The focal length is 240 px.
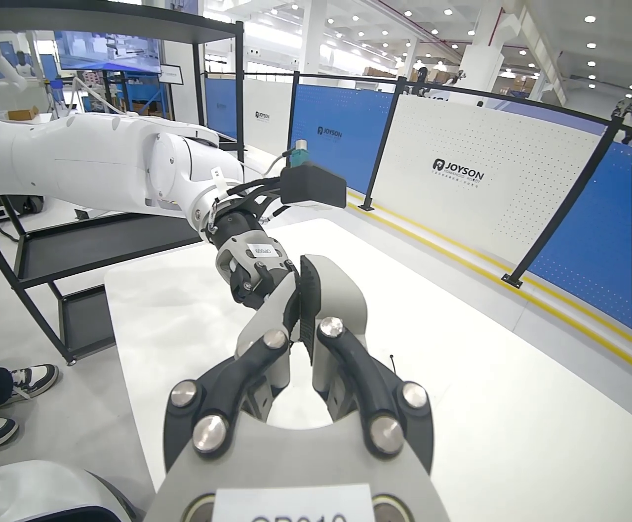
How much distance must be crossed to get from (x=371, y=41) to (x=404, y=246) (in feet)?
16.833

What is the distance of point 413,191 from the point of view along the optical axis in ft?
6.048

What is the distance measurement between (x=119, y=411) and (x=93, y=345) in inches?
10.07

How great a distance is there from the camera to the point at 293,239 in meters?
0.615

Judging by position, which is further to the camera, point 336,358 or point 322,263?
point 322,263

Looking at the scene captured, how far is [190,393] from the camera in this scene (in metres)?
0.065

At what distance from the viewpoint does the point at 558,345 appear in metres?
1.227

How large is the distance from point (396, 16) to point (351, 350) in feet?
20.874

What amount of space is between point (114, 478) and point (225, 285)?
612 millimetres

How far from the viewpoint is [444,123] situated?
5.080 ft

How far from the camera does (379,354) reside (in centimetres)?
38.2

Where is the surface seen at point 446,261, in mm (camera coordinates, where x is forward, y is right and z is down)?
(1714, 1001, 29)

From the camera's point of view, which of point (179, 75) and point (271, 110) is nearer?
point (271, 110)

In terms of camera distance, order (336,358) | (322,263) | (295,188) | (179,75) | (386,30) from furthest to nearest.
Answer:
(386,30) → (179,75) → (295,188) → (322,263) → (336,358)

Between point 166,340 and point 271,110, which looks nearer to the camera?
point 166,340

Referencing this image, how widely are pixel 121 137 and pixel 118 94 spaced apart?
12.203 feet

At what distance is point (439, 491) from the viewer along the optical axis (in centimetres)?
24.5

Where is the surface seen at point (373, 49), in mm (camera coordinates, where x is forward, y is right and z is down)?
(4632, 1341, -4264)

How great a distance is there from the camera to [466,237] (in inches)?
66.55

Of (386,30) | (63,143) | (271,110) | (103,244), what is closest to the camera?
(63,143)

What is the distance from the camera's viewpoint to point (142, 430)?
0.848 feet

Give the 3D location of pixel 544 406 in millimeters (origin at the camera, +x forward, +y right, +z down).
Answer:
(337, 366, 227)

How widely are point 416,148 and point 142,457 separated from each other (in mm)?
2133
